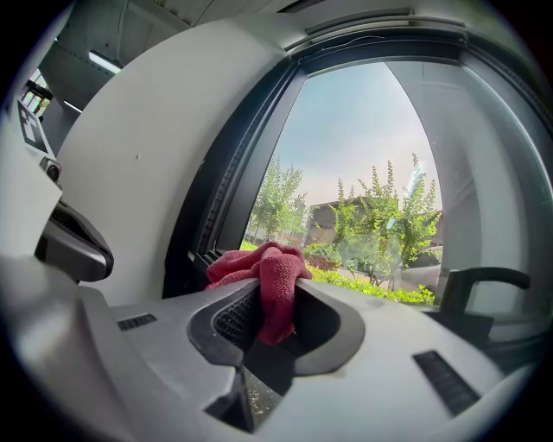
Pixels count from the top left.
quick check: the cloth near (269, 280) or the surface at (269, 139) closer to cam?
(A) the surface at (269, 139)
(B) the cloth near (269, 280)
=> (B)
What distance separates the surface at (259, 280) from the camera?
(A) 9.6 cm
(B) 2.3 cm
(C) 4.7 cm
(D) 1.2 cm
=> (A)
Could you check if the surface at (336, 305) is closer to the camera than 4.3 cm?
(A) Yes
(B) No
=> (B)
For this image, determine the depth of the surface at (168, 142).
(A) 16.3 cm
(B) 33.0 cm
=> (A)
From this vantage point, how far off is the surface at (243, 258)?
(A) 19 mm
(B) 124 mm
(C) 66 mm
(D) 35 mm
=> (B)
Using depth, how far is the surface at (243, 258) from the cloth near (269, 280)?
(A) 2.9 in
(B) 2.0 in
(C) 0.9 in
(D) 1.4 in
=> (B)
